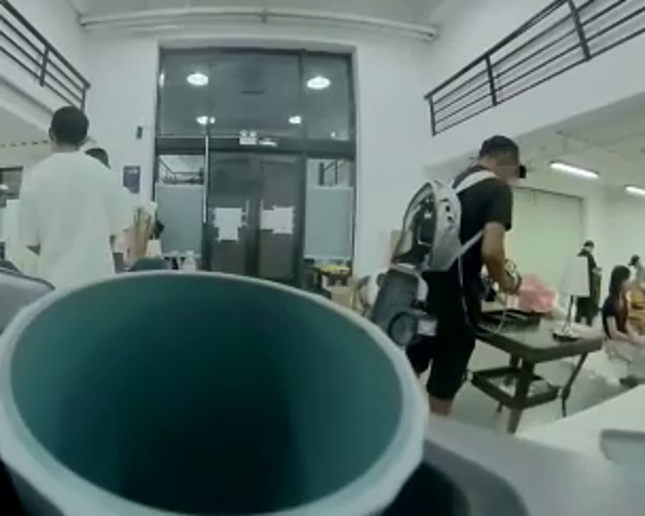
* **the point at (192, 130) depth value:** 5.02 m
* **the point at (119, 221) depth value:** 1.16 m
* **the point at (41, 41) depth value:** 2.60 m
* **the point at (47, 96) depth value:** 2.77 m
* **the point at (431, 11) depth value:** 5.12 m
